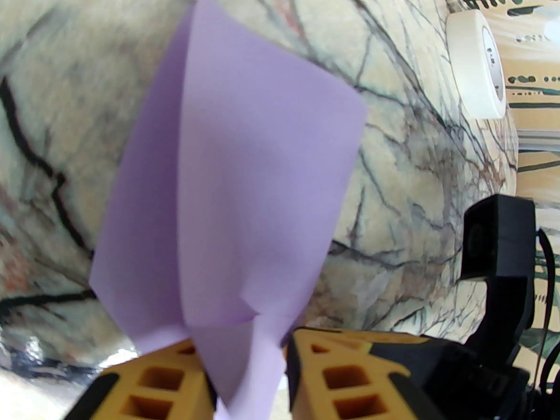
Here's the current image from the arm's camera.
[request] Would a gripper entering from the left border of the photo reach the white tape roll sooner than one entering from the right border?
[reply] no
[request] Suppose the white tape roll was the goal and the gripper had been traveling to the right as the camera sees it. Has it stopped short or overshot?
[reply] stopped short
